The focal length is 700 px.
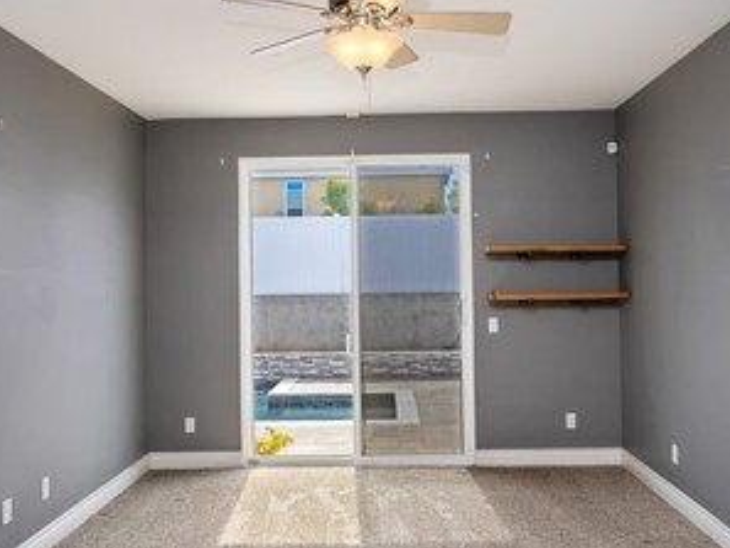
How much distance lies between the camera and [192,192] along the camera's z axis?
17.8 ft

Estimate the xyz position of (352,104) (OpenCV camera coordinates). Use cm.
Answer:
(-9, -122, 502)

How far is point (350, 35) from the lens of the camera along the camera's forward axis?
2.57 m

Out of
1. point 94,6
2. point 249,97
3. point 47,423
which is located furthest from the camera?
point 249,97

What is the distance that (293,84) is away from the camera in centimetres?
444

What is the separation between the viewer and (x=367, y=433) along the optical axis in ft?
17.9

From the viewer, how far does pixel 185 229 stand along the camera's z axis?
214 inches

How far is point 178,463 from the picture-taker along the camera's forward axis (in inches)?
211

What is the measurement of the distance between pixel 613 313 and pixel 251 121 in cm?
313

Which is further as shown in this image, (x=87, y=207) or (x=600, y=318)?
(x=600, y=318)

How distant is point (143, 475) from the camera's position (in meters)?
5.19

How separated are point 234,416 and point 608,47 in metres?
3.65

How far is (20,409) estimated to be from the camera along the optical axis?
361 cm

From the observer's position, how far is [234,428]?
5382mm

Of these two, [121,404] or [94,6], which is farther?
[121,404]

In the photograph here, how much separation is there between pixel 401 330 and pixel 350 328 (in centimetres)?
40

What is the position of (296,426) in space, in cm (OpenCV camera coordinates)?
(-57, 127, 587)

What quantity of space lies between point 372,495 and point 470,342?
4.55 feet

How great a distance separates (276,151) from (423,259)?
142 centimetres

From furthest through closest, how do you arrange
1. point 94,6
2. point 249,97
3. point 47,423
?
1. point 249,97
2. point 47,423
3. point 94,6

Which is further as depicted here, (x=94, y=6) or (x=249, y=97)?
(x=249, y=97)

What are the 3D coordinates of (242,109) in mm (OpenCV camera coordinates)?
(-893, -1201, 5100)

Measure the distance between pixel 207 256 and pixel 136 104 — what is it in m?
1.23
